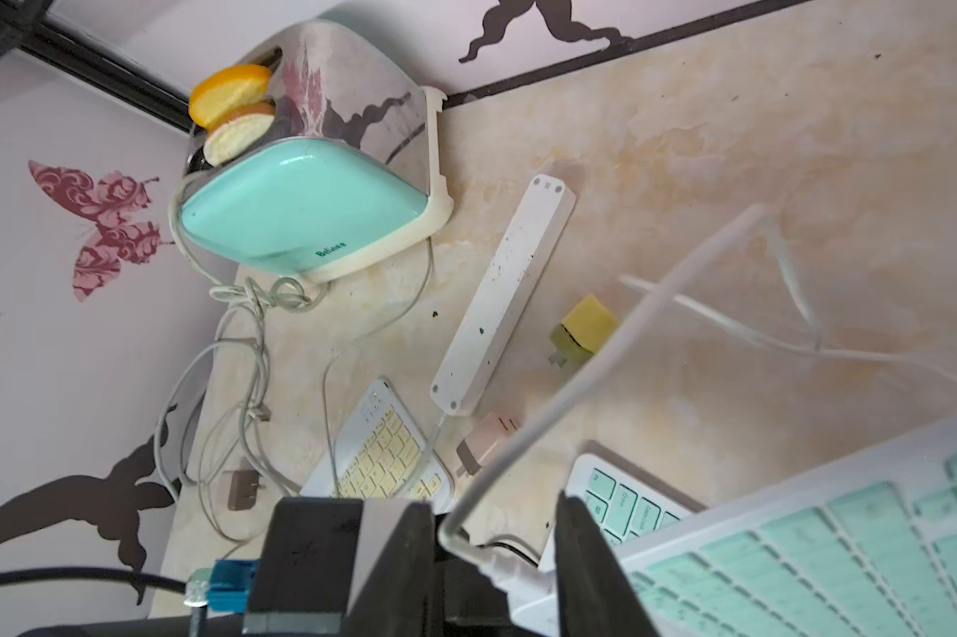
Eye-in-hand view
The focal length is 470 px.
1. Test item: indicate whether the wireless keyboard near (378, 444) is located left or right of the gripper.
It's left for the wireless keyboard near (378, 444).
2. Test item: indicate whether the mint keyboard near (870, 590) is located left or right of the gripper.
It's right for the mint keyboard near (870, 590).
3. What is the forward (approach-axis) distance from the jaw tips to the wireless keyboard near (378, 444), in cm?
About 30.3 cm, forward only.
4. How far must you still advance to be level with the mint keyboard near (870, 590), in cm?
Estimated 4.3 cm.
5. wrist camera: gripper needs up or down to point at the mint keyboard near (870, 590)?
Should be down.
